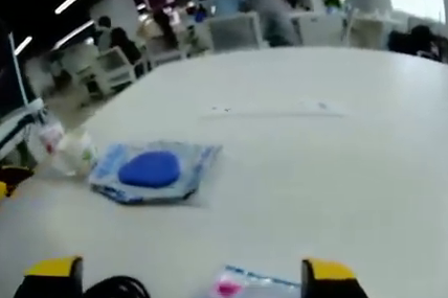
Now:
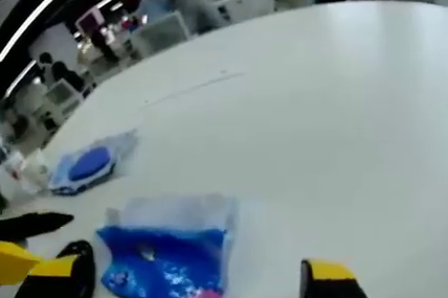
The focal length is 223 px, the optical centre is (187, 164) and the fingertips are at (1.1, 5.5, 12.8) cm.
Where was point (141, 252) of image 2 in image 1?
out of view
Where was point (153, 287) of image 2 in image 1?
out of view
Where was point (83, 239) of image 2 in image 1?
[138, 279]
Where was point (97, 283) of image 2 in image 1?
out of view
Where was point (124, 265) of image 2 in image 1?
out of view
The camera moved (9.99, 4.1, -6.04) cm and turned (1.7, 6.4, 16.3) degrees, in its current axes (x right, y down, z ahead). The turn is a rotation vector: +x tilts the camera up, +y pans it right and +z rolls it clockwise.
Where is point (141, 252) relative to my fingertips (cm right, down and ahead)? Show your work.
In image 1: out of view, so can't triangulate
Depth ~ 19.6 cm
Right of the camera ~ -4.3 cm
Down from the camera ~ 8.3 cm
Offset = (right, down, depth) - fingertips = (-4.3, 8.3, 19.6) - (1.1, 5.5, 12.8) = (-5.4, 2.8, 6.8) cm
Between the fingers? no
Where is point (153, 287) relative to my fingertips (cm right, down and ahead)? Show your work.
In image 1: out of view, so can't triangulate
Depth ~ 17.1 cm
Right of the camera ~ -3.0 cm
Down from the camera ~ 10.6 cm
Offset = (right, down, depth) - fingertips = (-3.0, 10.6, 17.1) - (1.1, 5.5, 12.8) = (-4.1, 5.1, 4.3) cm
Between the fingers? no
